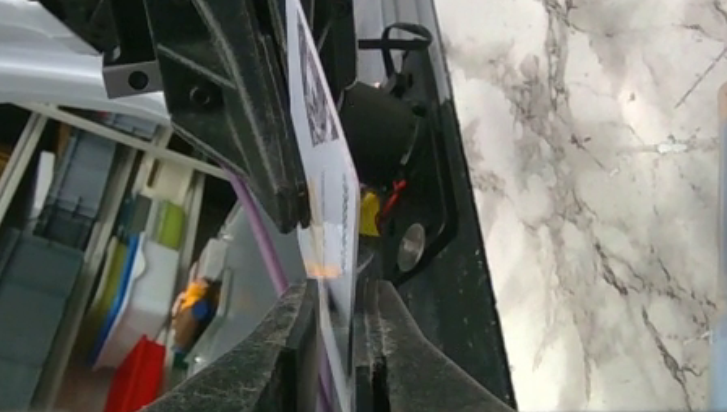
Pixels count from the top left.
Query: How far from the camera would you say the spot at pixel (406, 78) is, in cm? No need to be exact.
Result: Approximately 51 cm.
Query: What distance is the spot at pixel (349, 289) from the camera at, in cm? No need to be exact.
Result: Depth: 13 cm.
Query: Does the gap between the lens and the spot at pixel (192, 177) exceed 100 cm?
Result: Yes
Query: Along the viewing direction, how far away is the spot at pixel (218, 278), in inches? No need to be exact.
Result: 35 in.
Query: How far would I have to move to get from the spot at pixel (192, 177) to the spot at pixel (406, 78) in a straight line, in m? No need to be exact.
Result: Somewhere around 2.32 m.
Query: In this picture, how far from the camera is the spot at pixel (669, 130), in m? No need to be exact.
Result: It's roughly 0.27 m from the lens.
